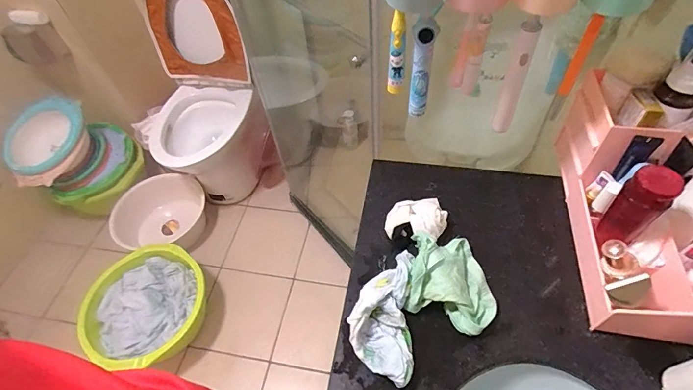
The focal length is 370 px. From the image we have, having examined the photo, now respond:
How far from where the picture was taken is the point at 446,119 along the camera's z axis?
145.0 centimetres

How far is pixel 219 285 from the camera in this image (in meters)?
1.441

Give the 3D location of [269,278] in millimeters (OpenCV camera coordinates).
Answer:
(-302, 325, 1462)

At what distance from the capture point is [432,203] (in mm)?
580

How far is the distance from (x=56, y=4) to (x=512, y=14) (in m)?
1.826

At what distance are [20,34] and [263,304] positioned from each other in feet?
4.597

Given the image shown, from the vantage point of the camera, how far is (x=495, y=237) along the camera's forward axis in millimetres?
585

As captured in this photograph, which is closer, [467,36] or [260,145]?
[467,36]

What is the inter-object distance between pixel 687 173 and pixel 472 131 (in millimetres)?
1019

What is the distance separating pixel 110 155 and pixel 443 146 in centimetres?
137.0

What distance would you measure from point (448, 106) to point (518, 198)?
882mm

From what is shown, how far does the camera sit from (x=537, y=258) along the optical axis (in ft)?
1.827

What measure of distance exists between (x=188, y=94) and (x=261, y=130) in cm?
36.9

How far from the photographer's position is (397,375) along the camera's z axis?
449mm

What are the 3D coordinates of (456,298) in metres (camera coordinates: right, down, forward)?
(0.144, 0.135, 0.490)

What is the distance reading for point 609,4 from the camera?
0.390m

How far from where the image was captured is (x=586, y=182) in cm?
55.7

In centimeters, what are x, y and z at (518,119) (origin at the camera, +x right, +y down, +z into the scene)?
(65.3, -28.7, 141.8)

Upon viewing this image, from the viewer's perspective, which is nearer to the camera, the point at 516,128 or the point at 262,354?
the point at 262,354

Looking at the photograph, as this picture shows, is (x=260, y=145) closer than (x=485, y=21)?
No

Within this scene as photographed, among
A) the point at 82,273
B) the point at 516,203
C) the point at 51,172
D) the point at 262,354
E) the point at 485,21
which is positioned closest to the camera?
the point at 485,21

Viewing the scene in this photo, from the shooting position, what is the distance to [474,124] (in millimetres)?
1451

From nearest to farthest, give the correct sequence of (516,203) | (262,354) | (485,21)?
(485,21) < (516,203) < (262,354)
